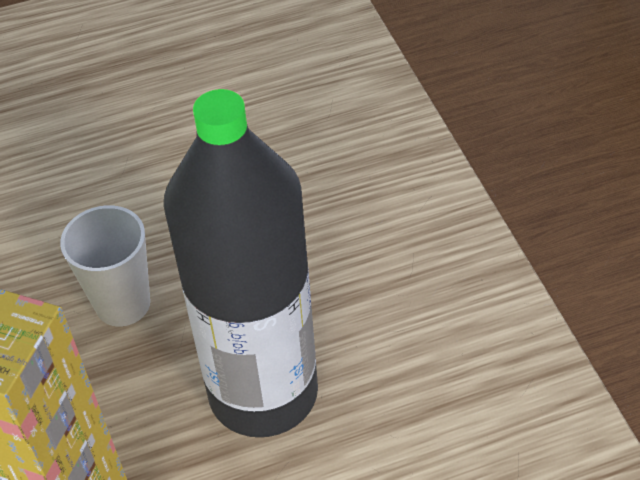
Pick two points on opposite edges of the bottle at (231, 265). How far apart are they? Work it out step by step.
Real span ≈ 8.5 cm
Endpoints: (180, 277), (306, 248)
Span in pixels = √((306 - 180)² + (277 - 248)²) = 129 px
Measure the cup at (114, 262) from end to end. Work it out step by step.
Real span ≈ 10.3 cm
Endpoints: (88, 209), (142, 317)
Span in pixels = √((142 - 88)² + (317 - 209)²) = 121 px
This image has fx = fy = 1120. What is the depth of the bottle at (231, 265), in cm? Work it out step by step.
Depth = focal length × real span / span in pixels = 1120 × 8.5 / 129 = 73.8 cm
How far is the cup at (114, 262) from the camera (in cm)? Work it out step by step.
Depth = focal length × real span / span in pixels = 1120 × 10.3 / 121 = 95.3 cm
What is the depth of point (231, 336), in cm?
75.9
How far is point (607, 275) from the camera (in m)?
1.936
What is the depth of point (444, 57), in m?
2.299
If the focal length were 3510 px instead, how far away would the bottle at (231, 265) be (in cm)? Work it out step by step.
Depth = focal length × real span / span in pixels = 3510 × 8.5 / 129 = 231.3 cm
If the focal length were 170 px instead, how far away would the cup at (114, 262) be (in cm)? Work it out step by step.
Depth = focal length × real span / span in pixels = 170 × 10.3 / 121 = 14.5 cm
